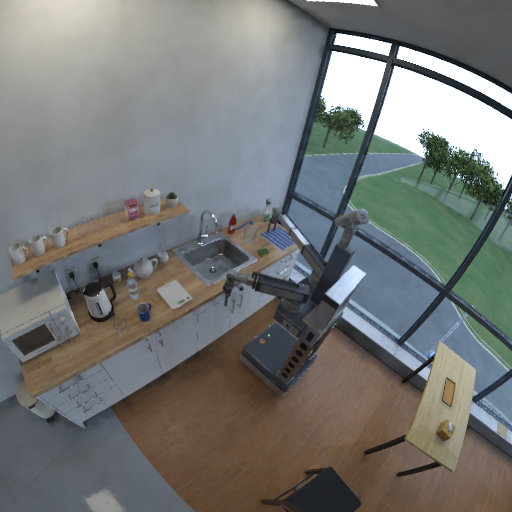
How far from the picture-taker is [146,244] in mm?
1788

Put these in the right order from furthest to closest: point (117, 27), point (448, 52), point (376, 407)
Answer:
point (376, 407)
point (448, 52)
point (117, 27)

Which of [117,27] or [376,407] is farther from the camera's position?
[376,407]

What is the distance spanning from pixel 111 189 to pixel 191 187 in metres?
0.645

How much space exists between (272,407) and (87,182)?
2264mm

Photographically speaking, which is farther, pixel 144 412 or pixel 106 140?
pixel 144 412

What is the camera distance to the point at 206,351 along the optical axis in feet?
7.556

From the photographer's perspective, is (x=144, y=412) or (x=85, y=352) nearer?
(x=85, y=352)

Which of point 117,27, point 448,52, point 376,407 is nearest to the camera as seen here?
point 117,27

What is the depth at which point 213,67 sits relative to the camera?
1303 mm

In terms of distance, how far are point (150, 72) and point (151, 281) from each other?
1388 millimetres

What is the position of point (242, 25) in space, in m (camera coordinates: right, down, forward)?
(-0.093, -1.592, 1.195)

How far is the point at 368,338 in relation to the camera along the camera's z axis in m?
2.555

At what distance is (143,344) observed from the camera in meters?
1.455

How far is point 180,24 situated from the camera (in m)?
0.949

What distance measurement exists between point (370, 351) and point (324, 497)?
185.2cm

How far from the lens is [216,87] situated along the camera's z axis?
1426 millimetres

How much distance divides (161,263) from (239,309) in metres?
0.849

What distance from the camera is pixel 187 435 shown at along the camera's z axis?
5.307 feet

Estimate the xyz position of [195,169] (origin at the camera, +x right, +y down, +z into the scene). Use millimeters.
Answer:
(-452, -646, 1746)

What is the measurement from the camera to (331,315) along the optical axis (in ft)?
4.451

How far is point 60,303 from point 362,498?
2727 millimetres

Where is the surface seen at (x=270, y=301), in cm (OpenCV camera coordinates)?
(17.7, 55.4, 299.4)
